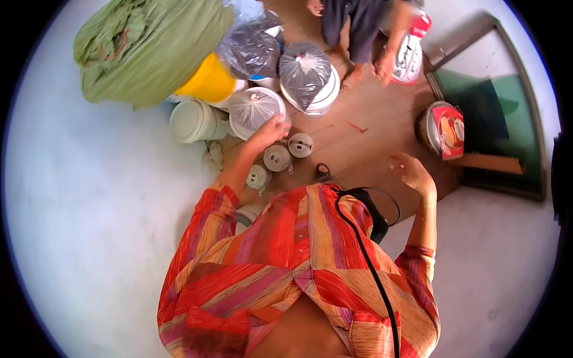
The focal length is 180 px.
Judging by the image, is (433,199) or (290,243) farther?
(433,199)

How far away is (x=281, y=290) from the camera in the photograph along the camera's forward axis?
0.183m

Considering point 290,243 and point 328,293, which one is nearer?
point 328,293

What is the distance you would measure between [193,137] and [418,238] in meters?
1.289

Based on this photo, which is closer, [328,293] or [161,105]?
[328,293]

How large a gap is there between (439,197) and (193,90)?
1.851 metres

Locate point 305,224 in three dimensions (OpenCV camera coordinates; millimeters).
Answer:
(34, 80, 319)

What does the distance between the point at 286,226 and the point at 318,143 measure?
3.410ft

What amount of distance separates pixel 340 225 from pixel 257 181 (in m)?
0.995

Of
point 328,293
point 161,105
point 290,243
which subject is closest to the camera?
point 328,293

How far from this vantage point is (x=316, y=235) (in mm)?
280

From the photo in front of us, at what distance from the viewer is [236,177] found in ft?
1.357

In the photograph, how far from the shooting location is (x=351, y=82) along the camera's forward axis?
45.71 inches

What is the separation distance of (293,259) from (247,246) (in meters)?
0.066

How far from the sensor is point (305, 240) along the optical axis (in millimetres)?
265

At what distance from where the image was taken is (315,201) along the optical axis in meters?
0.421

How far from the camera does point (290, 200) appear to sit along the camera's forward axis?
1.479ft

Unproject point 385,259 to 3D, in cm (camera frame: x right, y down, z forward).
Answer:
(14.3, 11.5, 21.9)

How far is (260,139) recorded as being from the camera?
43.8cm

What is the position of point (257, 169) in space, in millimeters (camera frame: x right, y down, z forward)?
(-194, -68, 1244)

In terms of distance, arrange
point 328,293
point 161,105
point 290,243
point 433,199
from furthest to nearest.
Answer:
point 161,105
point 433,199
point 290,243
point 328,293

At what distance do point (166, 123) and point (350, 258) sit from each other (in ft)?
4.527

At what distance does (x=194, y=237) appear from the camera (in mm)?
274
